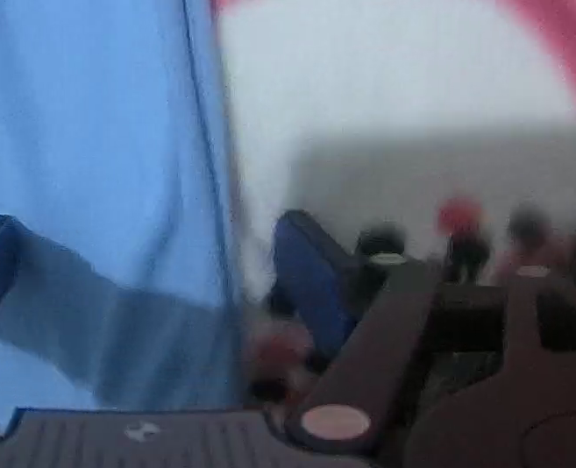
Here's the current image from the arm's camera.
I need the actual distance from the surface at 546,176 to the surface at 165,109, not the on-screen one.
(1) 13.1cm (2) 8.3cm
(2)
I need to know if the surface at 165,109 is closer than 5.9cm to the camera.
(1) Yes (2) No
(2)
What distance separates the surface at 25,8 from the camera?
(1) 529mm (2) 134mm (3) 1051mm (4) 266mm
(2)
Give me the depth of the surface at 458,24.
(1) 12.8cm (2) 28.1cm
(1)
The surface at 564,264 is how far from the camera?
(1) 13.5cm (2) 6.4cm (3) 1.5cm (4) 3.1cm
(1)
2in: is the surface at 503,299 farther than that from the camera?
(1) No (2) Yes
(2)
